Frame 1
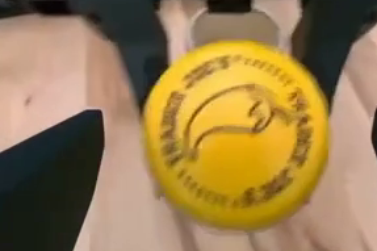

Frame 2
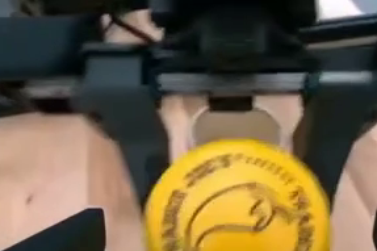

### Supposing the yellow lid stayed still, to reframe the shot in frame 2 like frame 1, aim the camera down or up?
Down.

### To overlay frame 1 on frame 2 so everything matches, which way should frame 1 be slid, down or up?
Down.

